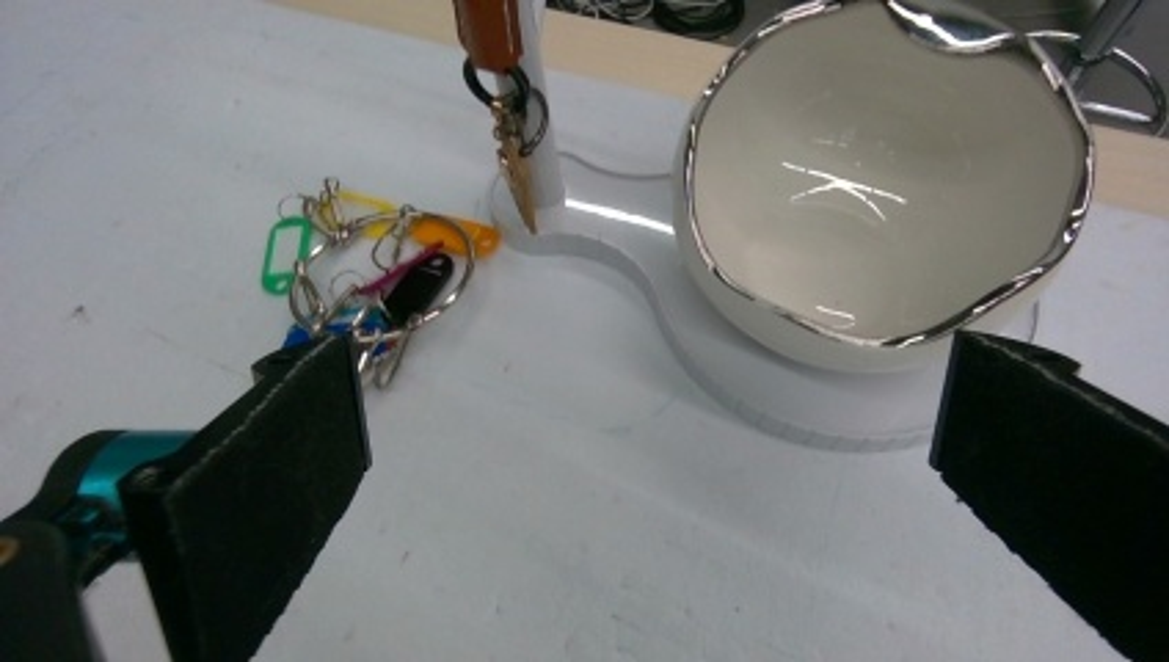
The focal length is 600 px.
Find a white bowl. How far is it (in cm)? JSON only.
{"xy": [883, 177], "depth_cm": 25.6}
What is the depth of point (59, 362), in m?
0.29
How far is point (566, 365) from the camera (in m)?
0.27
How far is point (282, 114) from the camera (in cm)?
36.6
